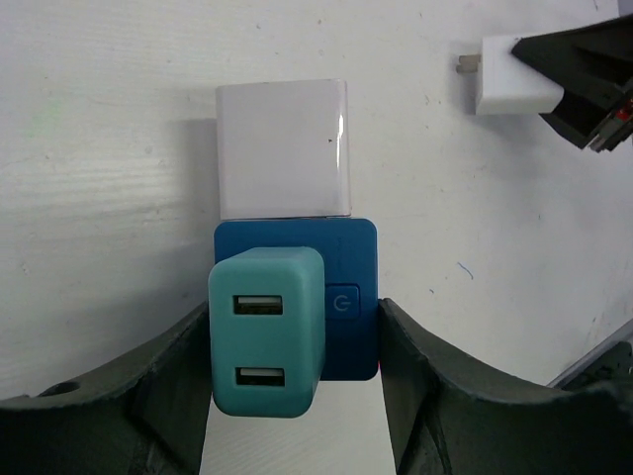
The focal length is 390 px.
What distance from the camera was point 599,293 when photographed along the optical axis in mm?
459

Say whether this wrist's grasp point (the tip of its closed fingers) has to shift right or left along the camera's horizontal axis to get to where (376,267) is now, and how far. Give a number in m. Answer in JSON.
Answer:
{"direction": "right", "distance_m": 0.027}

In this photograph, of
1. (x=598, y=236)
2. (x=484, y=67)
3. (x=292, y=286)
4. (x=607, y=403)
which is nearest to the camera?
(x=607, y=403)

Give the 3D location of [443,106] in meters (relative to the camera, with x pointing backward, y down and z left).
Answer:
(-0.298, -0.104, -0.094)

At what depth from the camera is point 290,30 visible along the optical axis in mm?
218

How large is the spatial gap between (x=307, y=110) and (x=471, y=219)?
211mm

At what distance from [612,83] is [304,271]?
26.9 centimetres

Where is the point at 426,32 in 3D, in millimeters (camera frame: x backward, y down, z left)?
(-289, -158, -79)

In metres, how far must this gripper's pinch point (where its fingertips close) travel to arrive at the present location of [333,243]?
0.030

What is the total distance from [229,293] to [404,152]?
0.200m

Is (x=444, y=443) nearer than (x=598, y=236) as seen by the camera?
Yes

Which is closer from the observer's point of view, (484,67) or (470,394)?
(470,394)

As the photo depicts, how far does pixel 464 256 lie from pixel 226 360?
0.804ft

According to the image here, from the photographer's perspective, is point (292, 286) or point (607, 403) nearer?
point (607, 403)

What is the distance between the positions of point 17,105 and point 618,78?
336 mm

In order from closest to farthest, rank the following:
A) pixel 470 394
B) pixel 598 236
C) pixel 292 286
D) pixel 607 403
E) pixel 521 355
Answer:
pixel 607 403, pixel 470 394, pixel 292 286, pixel 521 355, pixel 598 236

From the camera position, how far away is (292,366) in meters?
0.100

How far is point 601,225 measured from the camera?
0.473 m

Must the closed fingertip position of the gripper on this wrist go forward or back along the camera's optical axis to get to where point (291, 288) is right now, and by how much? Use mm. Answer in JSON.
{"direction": "back", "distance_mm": 48}

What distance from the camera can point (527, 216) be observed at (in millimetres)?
365

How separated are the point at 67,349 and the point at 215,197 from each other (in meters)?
0.088

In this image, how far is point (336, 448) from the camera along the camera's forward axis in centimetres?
22.3

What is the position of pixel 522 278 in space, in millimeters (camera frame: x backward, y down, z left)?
(-355, 35, -185)

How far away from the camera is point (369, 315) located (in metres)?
0.134

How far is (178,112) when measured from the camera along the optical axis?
17.9 centimetres

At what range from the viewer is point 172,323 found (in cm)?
17.4

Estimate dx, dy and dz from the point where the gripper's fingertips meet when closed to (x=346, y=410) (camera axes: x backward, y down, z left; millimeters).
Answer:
(-80, 76, -22)
